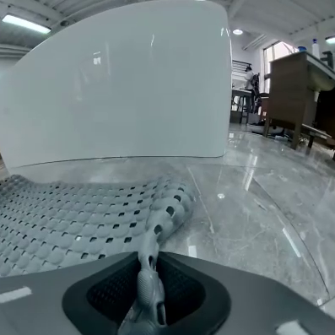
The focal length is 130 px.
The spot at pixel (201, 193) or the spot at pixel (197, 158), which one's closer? The spot at pixel (201, 193).
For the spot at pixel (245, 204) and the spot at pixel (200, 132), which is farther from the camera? The spot at pixel (200, 132).
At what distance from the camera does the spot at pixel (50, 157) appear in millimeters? Roughly 451mm.
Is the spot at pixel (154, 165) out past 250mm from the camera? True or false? True.
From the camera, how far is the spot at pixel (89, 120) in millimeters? Roughly 398mm.
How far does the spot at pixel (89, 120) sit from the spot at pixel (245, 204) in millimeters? Roughly 517mm.
